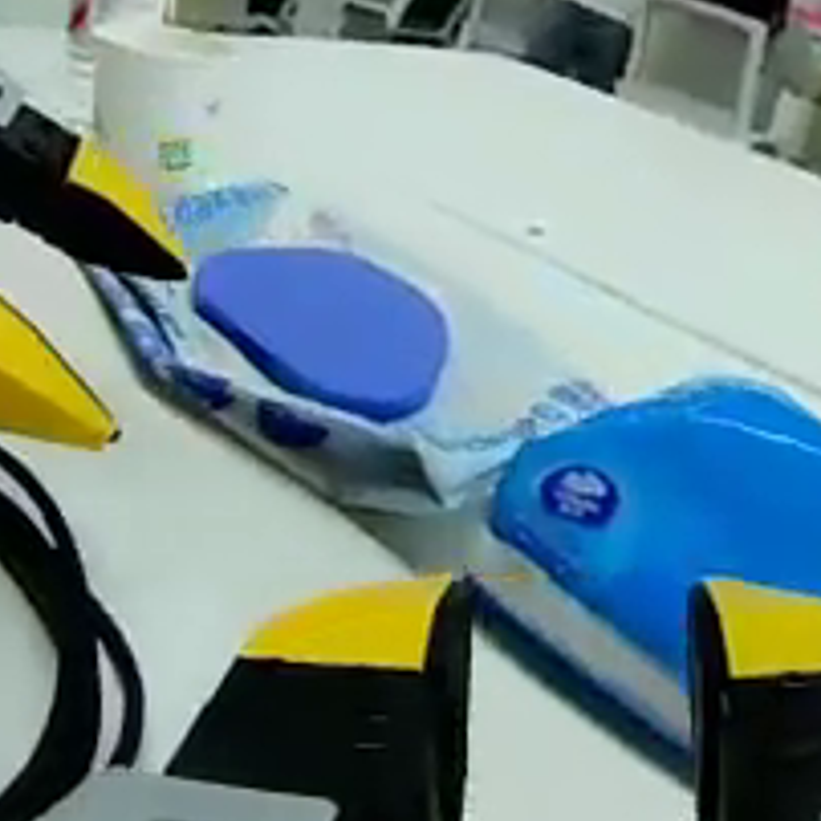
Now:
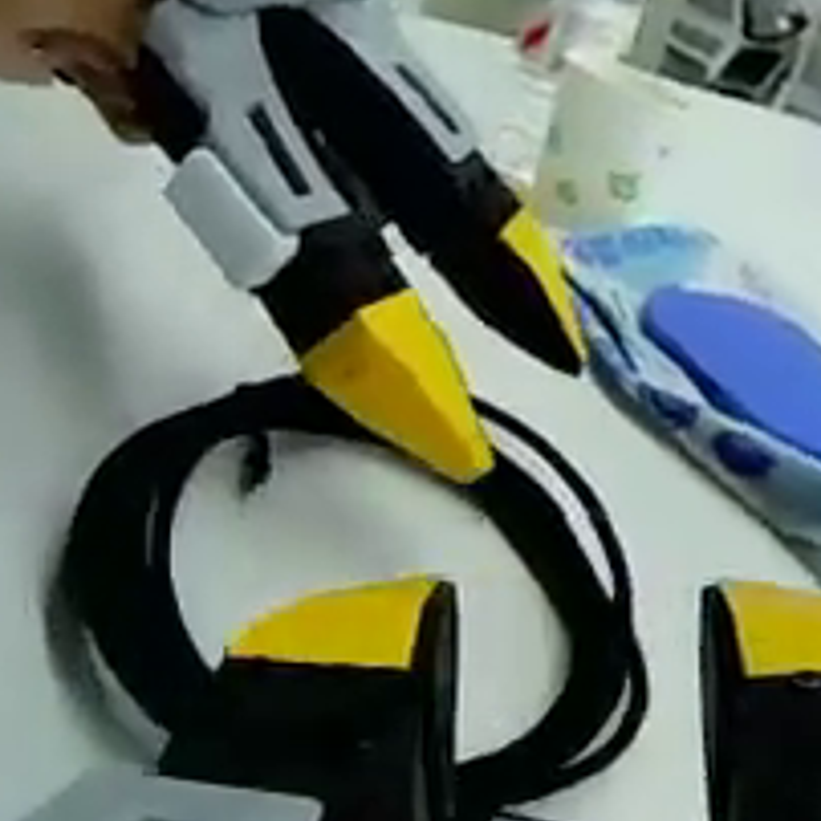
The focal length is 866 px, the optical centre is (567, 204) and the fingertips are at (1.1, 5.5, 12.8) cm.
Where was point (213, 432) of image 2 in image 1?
out of view
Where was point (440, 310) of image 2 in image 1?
[29, 302]
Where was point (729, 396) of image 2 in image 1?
[279, 362]
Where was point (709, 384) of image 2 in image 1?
[258, 352]
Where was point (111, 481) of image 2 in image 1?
out of view
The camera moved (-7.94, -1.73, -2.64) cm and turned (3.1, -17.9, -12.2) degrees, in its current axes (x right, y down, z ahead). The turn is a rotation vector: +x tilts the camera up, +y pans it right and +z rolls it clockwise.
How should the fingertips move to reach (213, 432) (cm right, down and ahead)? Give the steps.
In image 1: out of view, so can't triangulate
Depth ≈ 19.3 cm
Right of the camera ≈ -8.6 cm
Down from the camera ≈ 5.6 cm
Offset = (right, down, depth) - fingertips = (-8.6, 5.6, 19.3) - (1.1, 5.5, 12.8) = (-9.7, 0.1, 6.5) cm
Would closing now pinch that exact spot? no
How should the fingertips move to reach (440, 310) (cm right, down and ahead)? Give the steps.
In image 1: (29, 302)
Lens distortion: too large to triangulate
Depth ≈ 32.7 cm
Right of the camera = (x - centre x) × depth / focal length = (440 - 567) × 32.7 / 866 = -4.8 cm
Down from the camera = (y - centre y) × depth / focal length = (310 - 204) × 32.7 / 866 = 4.0 cm
Offset = (right, down, depth) - fingertips = (-4.8, 4.0, 32.7) - (1.1, 5.5, 12.8) = (-5.9, -1.5, 19.9) cm
Would closing now pinch that exact spot? no
